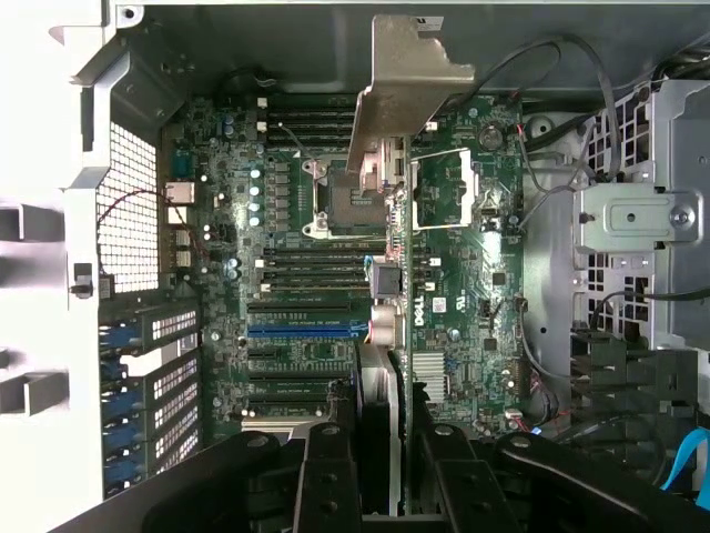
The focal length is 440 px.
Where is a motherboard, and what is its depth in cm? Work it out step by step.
Location: (292, 261)
Endpoints: (176, 271), (522, 260)
Span in the image = sqrt((522 - 176)^2 + (271 - 260)^2) = 346 px
Physical span ≈ 30.2 cm
Distance = focal length * physical span / span in the image = 440 * 30.2 / 346 = 38.4 cm
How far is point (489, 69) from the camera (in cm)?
34.1
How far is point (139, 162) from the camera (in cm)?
31.6
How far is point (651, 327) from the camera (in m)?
0.314
